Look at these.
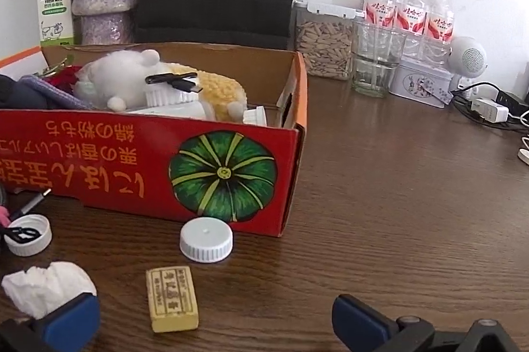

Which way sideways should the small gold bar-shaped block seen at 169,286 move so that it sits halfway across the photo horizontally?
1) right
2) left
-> 1) right
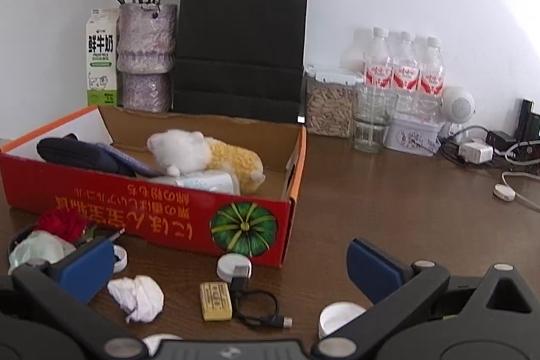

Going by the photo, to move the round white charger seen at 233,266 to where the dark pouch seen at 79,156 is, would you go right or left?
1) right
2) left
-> 2) left
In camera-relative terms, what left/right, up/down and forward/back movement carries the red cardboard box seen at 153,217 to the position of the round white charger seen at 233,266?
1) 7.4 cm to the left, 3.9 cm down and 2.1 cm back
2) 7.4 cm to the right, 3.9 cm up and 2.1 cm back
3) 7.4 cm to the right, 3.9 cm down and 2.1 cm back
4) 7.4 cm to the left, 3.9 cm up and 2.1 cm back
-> 3) 7.4 cm to the right, 3.9 cm down and 2.1 cm back
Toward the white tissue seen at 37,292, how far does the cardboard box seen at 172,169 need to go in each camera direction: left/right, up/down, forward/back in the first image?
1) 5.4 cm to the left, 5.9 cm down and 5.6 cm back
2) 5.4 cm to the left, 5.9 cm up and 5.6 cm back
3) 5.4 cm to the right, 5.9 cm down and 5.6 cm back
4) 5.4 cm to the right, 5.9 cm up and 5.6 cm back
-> 1) 5.4 cm to the left, 5.9 cm down and 5.6 cm back
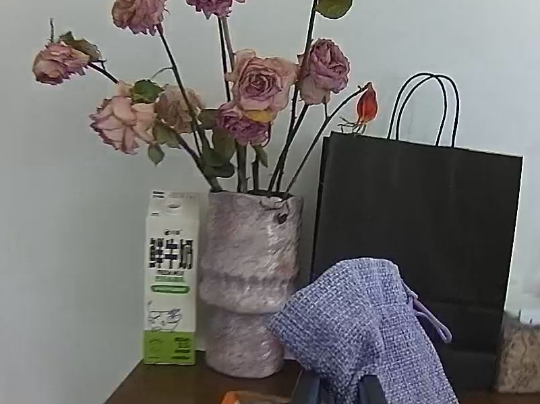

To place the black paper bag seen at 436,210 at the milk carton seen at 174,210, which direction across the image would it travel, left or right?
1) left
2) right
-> 1) left
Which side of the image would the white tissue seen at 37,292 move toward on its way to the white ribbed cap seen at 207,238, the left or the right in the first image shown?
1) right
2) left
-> 1) right
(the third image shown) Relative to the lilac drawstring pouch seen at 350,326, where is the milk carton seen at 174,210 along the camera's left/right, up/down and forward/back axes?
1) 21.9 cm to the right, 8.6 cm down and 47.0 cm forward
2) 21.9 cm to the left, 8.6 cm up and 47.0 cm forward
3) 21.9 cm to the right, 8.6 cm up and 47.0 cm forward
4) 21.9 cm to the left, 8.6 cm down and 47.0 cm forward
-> 2) 21.9 cm to the left, 8.6 cm up and 47.0 cm forward
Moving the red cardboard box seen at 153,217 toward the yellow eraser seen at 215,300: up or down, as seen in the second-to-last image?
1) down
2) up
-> 1) down
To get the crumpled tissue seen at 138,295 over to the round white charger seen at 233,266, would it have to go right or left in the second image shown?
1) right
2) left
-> 1) right
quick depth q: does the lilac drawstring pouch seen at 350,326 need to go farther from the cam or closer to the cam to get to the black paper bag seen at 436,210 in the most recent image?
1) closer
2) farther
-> 2) farther
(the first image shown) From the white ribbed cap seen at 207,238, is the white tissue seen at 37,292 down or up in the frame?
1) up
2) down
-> 2) down
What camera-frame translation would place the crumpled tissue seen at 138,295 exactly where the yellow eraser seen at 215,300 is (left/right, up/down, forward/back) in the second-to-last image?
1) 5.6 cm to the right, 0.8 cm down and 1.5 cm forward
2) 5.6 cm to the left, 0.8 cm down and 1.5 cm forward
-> 1) 5.6 cm to the right, 0.8 cm down and 1.5 cm forward
